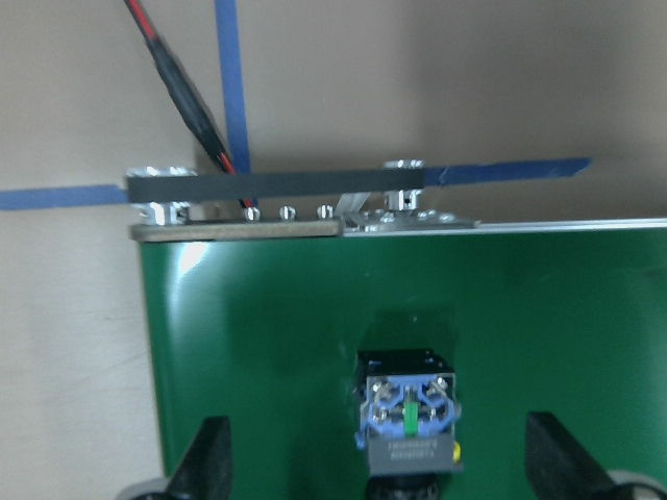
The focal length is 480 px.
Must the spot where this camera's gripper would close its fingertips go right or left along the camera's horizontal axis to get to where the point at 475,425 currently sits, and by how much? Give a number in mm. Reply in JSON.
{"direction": "right", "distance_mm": 46}

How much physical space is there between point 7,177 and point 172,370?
0.140m

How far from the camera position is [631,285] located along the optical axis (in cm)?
19.8

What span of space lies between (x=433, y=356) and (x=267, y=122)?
0.141m

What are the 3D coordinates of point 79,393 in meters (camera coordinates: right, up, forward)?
(-0.140, -0.077, 0.264)

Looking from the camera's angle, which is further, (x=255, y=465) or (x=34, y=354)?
(x=34, y=354)

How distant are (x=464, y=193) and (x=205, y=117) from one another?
14.0 centimetres

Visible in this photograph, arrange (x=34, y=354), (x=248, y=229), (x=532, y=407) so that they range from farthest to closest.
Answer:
(x=34, y=354) > (x=532, y=407) > (x=248, y=229)

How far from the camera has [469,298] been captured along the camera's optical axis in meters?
0.193

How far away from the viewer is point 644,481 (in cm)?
21.5

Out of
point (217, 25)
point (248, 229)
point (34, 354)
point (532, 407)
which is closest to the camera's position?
point (248, 229)

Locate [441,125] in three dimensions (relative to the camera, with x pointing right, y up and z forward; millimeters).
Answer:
(55, 66, 254)

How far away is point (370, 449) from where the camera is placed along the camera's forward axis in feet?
0.585

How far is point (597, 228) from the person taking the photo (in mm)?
192

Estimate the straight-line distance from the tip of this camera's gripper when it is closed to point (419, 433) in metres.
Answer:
0.028

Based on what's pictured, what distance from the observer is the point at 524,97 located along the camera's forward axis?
0.255m

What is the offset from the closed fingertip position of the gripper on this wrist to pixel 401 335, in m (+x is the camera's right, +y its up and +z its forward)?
(0.014, 0.024, 0.033)

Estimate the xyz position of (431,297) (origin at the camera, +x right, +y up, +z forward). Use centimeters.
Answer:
(3.8, -1.8, 19.1)

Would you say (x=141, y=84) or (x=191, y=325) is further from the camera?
(x=141, y=84)

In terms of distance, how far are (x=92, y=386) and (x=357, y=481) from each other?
15.6 centimetres

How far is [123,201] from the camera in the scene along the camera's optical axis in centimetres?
24.8

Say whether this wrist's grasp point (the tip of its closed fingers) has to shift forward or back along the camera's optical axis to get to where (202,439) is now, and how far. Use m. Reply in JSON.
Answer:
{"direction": "back", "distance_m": 0.030}

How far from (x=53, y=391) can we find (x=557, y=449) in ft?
0.831

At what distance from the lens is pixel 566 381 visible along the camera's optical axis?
0.203 m

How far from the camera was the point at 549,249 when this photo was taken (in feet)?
0.628

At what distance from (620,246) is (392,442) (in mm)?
119

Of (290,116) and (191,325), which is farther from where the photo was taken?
(290,116)
